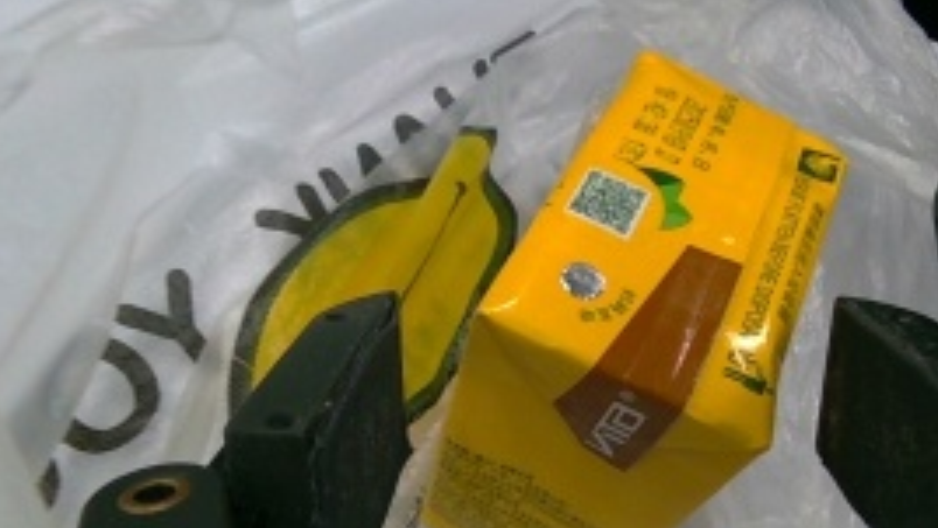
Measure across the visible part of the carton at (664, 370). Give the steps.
Actual size ≈ 3.9 cm
Edge pixels: (495, 283), (771, 426)
Size in the image = sqrt((771 - 495)^2 + (426 - 283)^2) = 311 px
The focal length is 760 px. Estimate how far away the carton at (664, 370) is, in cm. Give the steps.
Depth = focal length * actual size / size in the image = 760 * 3.9 / 311 = 9.5 cm
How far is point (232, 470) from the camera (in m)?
0.071
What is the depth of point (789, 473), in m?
0.213
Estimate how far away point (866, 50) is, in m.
0.222
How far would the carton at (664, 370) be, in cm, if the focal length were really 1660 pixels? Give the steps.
Depth = focal length * actual size / size in the image = 1660 * 3.9 / 311 = 20.8 cm
